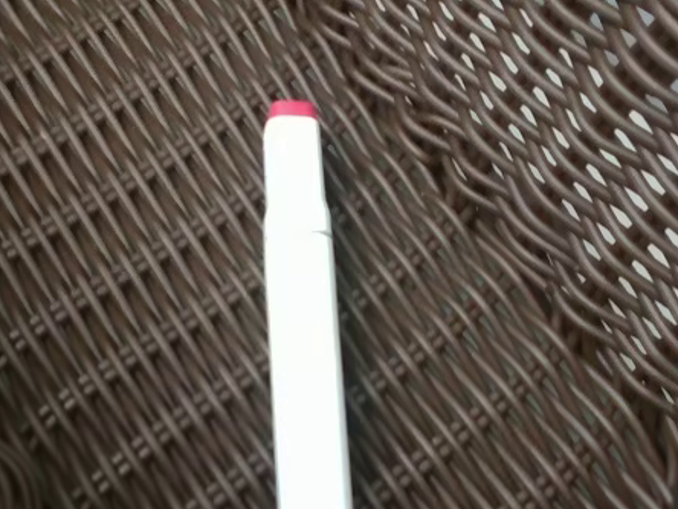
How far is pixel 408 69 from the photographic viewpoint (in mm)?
229

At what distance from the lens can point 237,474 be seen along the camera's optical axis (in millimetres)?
209

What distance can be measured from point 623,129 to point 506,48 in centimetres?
3.2

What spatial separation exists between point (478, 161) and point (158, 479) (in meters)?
0.11

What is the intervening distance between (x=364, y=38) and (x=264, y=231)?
0.06m

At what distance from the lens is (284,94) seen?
247 mm

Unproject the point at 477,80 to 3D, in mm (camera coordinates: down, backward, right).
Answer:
(-39, -212, 31)

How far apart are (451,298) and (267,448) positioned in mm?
58

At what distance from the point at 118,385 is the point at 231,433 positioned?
0.097ft

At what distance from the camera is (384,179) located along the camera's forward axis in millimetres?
238

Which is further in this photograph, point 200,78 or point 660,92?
point 200,78

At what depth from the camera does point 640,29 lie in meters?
0.17

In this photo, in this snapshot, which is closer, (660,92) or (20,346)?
(660,92)

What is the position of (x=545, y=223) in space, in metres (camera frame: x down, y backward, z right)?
(-0.007, -0.216, 0.047)

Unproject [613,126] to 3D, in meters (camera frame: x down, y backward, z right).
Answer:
(-0.025, -0.188, 0.054)

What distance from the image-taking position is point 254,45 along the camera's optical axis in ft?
0.83

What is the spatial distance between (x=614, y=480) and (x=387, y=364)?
58 mm

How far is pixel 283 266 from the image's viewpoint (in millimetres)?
208

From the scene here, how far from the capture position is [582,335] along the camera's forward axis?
22.5cm

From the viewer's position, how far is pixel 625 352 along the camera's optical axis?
21.4 cm
